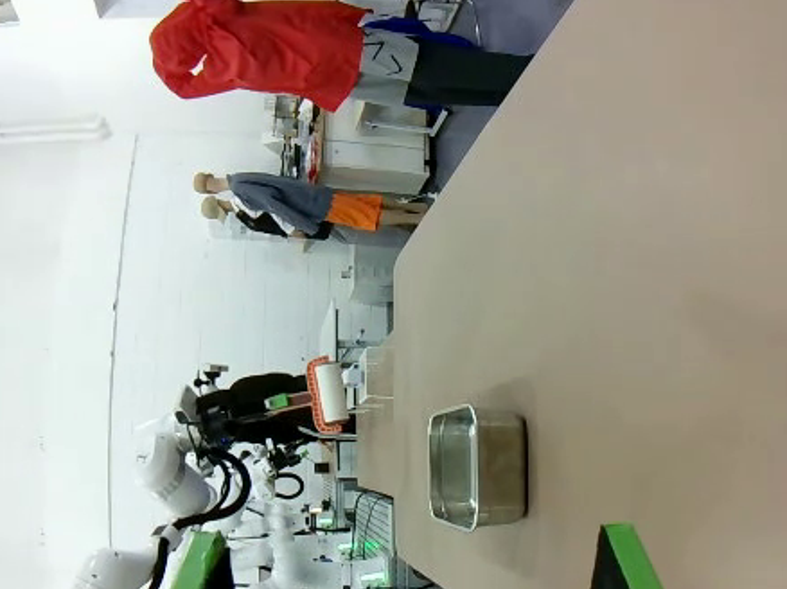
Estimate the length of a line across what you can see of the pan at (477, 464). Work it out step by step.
Actual size ≈ 11.4 cm
Opposite edges: (477, 408), (477, 528)
Apparent size = 528 − 408 = 120 px
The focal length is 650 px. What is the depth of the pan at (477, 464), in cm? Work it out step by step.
Distance = focal length × actual size ÷ apparent size = 650 × 11.4 ÷ 120 = 61.8 cm
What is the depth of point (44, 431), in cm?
446.1
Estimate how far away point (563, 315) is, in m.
0.558
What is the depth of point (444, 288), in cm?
93.0
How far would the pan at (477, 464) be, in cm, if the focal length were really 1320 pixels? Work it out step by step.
Distance = focal length × actual size ÷ apparent size = 1320 × 11.4 ÷ 120 = 125.4 cm
